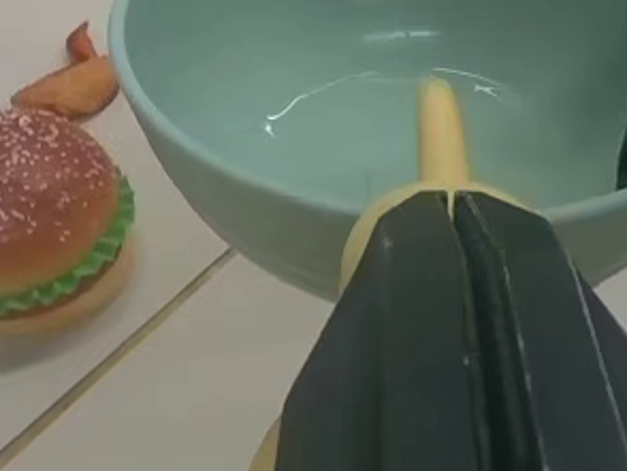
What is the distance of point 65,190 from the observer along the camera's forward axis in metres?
0.329

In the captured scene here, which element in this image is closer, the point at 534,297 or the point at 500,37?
the point at 534,297

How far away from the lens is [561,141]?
7.94 inches

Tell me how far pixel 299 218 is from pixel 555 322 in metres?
0.066

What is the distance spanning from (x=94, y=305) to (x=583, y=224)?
0.265m

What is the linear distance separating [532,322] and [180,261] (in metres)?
0.311

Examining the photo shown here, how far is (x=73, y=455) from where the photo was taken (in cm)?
31.8

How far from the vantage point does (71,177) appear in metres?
0.332

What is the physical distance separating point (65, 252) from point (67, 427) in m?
0.064

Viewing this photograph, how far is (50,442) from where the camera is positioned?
0.322 meters

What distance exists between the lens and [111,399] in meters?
0.330

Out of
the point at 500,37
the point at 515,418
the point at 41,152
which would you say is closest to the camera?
the point at 515,418

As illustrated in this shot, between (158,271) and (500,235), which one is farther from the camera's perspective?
(158,271)

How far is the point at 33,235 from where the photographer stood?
1.053ft

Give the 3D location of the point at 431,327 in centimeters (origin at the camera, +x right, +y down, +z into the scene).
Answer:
(0.9, 0.7, 6.7)

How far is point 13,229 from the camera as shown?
12.58 inches

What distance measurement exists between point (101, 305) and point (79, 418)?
0.159 ft

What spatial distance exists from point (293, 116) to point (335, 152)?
15 mm

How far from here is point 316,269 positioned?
0.136 m

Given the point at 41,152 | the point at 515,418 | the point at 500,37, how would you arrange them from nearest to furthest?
the point at 515,418 < the point at 500,37 < the point at 41,152

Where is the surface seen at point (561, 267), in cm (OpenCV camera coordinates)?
(2.1, 0.3, 7.2)

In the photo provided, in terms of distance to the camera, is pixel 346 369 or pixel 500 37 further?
pixel 500 37

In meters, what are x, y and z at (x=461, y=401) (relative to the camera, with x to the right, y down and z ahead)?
(0.011, 0.012, 0.061)
